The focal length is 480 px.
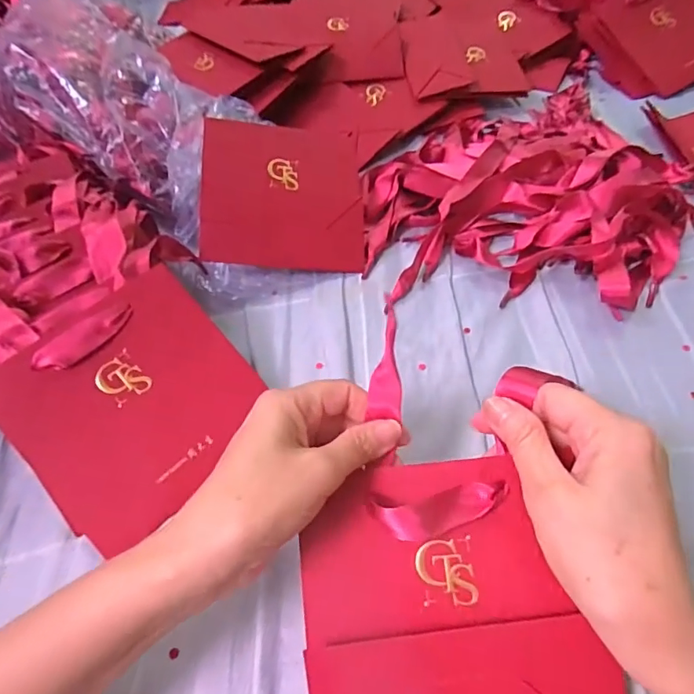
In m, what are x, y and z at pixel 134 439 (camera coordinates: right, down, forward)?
(-0.136, 0.059, 0.305)

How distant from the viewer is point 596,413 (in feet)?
0.660

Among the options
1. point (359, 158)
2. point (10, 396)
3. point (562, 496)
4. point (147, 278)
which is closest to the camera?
point (562, 496)

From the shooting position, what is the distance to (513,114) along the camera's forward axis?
0.556 meters

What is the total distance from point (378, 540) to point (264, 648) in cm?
8.7

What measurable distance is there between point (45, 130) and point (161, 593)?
1.549ft

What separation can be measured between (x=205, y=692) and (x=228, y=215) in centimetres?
33.0

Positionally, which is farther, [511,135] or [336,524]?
[511,135]

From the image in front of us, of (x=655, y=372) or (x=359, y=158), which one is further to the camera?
(x=359, y=158)

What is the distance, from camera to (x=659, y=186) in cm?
40.6

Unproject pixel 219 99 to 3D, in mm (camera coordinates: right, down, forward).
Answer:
(-119, -231, 445)

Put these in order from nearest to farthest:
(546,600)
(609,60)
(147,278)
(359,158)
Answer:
(546,600)
(147,278)
(359,158)
(609,60)

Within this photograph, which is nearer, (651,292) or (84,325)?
(84,325)

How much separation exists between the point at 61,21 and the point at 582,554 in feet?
2.137

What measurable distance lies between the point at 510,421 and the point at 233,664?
0.621ft

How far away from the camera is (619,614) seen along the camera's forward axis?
0.171 m

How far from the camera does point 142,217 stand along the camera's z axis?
1.278 feet

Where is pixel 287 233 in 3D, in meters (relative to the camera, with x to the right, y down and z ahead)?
(-0.053, -0.101, 0.425)

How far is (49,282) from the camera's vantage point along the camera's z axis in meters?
0.345

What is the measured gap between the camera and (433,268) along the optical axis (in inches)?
16.30

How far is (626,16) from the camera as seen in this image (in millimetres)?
568

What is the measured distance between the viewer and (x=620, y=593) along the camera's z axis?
0.561 feet

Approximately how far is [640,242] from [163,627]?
1.371 feet
